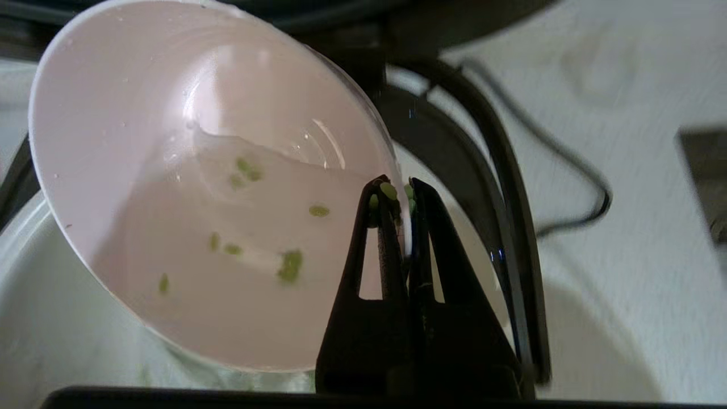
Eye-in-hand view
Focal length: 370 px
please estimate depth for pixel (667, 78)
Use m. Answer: 0.383 m
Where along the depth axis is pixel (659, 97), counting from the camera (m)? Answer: 0.380 m
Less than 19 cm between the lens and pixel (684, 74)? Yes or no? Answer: No
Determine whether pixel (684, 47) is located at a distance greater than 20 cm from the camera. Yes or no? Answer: Yes
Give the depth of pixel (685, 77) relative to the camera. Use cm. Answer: 38.2 cm
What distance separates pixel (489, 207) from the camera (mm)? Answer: 191 mm
